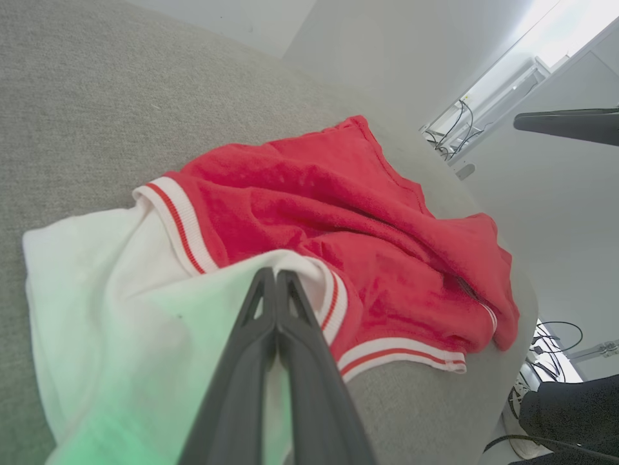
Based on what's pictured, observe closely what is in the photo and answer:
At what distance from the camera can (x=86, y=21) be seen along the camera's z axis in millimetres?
211

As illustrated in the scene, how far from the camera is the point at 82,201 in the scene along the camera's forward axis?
0.439ft

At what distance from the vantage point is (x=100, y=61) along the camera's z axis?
0.631ft

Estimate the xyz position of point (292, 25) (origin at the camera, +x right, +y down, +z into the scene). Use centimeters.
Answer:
(-3.2, -39.7, 58.9)

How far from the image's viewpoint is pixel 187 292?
12.4 cm

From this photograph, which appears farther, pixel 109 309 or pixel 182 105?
pixel 182 105

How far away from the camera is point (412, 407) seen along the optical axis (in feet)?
0.68

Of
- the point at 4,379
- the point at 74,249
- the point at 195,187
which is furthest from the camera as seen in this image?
the point at 195,187

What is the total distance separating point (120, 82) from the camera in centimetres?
19.1

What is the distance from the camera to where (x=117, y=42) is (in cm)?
21.5

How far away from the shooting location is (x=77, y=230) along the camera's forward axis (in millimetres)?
122

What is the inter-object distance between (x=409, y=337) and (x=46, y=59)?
0.29 m

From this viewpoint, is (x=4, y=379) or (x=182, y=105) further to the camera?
(x=182, y=105)

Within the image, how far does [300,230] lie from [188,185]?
6.8 cm

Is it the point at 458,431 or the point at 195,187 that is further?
the point at 458,431

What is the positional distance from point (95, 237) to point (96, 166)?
4.5cm

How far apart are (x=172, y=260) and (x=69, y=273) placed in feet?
0.13

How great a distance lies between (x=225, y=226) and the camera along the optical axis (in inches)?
6.28

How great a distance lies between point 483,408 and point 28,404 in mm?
291

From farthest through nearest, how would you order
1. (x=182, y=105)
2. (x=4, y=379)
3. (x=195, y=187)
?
(x=182, y=105), (x=195, y=187), (x=4, y=379)

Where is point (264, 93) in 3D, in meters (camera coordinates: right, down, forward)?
(-0.043, -0.133, 0.297)

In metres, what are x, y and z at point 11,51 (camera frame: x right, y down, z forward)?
(-0.167, -0.102, 0.155)

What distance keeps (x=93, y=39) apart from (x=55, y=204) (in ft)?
0.50
